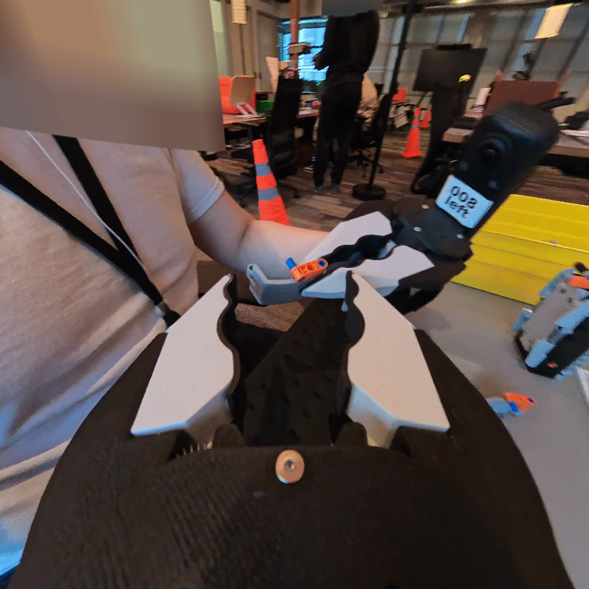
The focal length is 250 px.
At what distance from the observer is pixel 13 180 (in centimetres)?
17.1

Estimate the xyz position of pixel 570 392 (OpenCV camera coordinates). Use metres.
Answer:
(0.302, 0.107, 0.270)

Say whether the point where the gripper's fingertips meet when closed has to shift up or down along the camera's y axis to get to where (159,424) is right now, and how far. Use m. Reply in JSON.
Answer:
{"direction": "down", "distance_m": 0.046}

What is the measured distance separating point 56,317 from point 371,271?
0.236 m

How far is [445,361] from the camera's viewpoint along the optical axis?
0.078 meters

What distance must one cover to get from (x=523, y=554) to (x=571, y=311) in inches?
11.80

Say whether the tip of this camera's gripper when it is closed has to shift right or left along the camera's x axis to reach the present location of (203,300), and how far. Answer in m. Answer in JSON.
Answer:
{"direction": "left", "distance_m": 0.038}

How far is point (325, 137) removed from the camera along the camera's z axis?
2.637 m

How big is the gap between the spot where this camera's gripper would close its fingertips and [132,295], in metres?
0.186

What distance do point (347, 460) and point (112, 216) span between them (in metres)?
0.269

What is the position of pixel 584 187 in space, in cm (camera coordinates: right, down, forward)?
(380.6, -140.1, 323.9)

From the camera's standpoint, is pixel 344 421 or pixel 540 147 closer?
pixel 540 147

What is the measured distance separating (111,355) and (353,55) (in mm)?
2803

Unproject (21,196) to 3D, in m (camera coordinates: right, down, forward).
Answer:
(-0.194, -0.069, 0.175)

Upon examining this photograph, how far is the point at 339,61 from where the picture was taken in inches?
82.46

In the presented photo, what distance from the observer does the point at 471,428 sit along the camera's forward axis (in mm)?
60

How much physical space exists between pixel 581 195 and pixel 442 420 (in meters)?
4.653

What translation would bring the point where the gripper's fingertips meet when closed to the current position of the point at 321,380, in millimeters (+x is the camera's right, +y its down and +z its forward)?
(29, 100, 98)

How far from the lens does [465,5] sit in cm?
469.0

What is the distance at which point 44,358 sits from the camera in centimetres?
18.2

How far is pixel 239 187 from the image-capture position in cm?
264.4

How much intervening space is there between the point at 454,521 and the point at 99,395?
28.0 cm

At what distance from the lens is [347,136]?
2629 millimetres

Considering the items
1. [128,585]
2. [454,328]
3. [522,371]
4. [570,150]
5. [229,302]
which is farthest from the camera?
[570,150]

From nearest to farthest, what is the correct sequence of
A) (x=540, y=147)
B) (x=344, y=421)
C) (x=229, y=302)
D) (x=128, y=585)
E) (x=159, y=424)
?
(x=128, y=585)
(x=159, y=424)
(x=229, y=302)
(x=540, y=147)
(x=344, y=421)

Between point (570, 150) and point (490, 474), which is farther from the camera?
point (570, 150)

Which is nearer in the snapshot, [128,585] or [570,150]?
[128,585]
